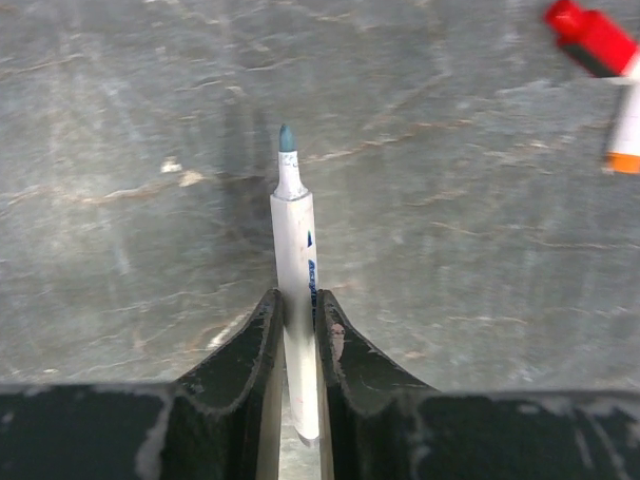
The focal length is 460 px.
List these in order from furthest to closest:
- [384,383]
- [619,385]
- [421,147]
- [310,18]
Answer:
[619,385] → [421,147] → [310,18] → [384,383]

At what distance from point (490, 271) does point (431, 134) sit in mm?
63

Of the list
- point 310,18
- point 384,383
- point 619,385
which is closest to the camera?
point 384,383

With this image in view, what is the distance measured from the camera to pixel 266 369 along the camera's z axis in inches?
3.32

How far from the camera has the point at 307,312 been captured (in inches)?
5.65

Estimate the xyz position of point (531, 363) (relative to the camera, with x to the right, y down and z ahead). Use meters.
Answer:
(0.095, 0.055, 0.206)

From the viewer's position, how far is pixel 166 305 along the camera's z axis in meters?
0.155

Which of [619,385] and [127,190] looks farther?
[619,385]

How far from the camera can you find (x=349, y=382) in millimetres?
77

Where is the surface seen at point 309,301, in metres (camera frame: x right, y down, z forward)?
(-0.003, 0.019, 0.142)

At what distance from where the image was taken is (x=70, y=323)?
149 millimetres

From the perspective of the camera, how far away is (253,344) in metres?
0.097

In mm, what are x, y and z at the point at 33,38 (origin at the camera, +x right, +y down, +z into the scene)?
(-80, -56, 123)

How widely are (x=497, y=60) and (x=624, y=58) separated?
0.140 ft

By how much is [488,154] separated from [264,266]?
0.092m

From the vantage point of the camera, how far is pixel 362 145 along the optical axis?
156 mm

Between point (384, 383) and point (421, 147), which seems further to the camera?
point (421, 147)

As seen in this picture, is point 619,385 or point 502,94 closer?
point 502,94

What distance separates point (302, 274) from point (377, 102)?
0.208ft

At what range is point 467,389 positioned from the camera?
0.201 metres

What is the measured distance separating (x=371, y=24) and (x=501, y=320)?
12.8 centimetres

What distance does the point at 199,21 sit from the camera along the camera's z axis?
13.3 centimetres

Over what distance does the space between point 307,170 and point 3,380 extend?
0.124 metres
